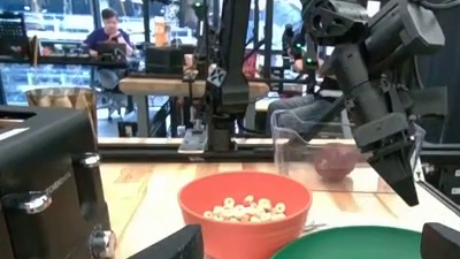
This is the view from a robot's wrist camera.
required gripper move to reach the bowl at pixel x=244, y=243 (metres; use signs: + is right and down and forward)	(-0.05, 0.13, 0.23)
